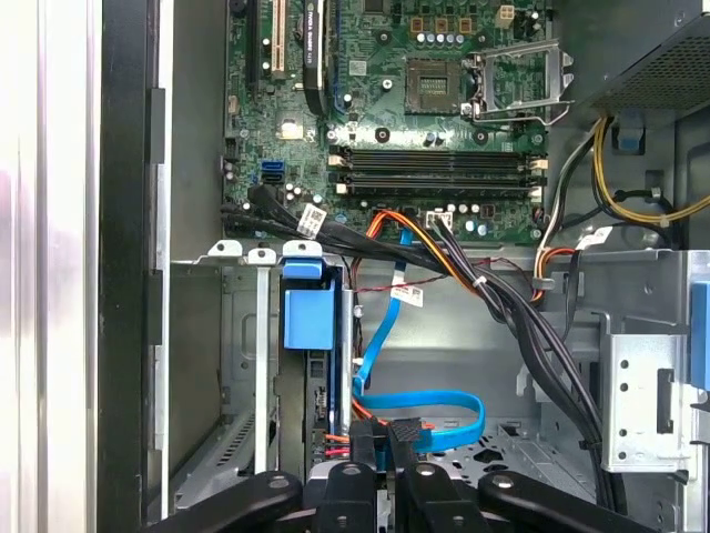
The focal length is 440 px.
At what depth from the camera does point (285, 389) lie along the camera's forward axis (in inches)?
7.88

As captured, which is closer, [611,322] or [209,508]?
[209,508]

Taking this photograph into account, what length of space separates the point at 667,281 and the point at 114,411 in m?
0.252

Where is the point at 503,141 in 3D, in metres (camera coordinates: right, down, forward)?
(0.114, -0.101, 0.335)

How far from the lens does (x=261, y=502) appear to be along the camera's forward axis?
99 mm

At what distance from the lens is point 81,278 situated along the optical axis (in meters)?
0.354

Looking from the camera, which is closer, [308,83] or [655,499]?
[655,499]

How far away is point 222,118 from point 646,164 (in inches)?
13.09

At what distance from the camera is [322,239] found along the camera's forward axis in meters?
0.271

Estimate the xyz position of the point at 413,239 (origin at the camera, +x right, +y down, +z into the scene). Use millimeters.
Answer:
(41, -23, 298)

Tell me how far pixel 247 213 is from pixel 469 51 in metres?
0.209

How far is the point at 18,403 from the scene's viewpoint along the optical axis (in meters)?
0.354

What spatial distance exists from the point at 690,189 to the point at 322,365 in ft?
1.039

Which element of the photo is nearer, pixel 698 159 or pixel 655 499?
pixel 655 499

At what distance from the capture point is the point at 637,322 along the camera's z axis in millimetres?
223

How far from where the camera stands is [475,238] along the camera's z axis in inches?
13.20

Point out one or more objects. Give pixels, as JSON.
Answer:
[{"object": "blue data cable", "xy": [416, 401]}]

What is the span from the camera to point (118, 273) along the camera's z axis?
0.178 m
